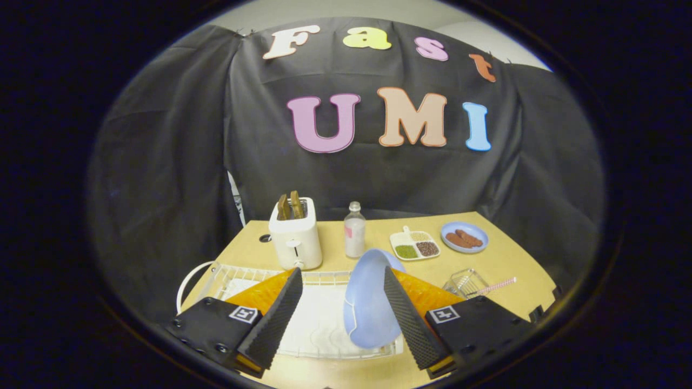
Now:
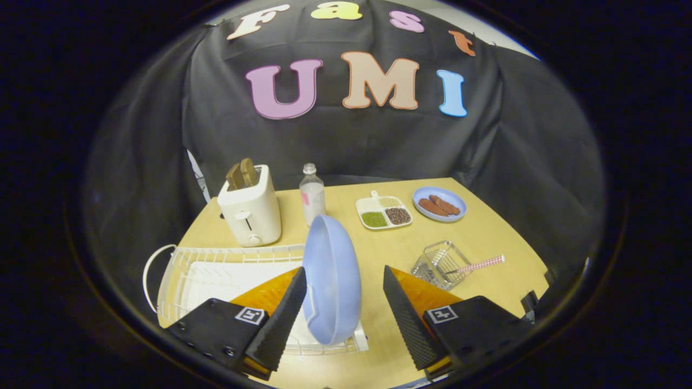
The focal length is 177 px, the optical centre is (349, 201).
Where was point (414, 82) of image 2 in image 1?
[443, 118]
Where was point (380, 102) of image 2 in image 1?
[413, 140]
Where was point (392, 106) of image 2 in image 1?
[423, 144]
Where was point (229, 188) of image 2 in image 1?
[279, 217]
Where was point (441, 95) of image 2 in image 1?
[468, 129]
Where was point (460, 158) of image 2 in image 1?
[484, 191]
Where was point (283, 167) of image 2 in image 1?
[320, 199]
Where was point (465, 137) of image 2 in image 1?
[489, 171]
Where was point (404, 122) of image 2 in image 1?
[433, 159]
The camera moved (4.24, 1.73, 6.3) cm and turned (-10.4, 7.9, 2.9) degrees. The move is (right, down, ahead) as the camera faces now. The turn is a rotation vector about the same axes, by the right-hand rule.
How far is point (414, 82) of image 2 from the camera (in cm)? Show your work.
Match in image 1: (443, 118)
Lens distortion: too large to triangulate
Estimated depth ~ 59.0 cm
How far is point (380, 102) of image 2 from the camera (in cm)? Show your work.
Match in image 1: (413, 140)
Lens distortion: too large to triangulate
Estimated depth ~ 65.0 cm
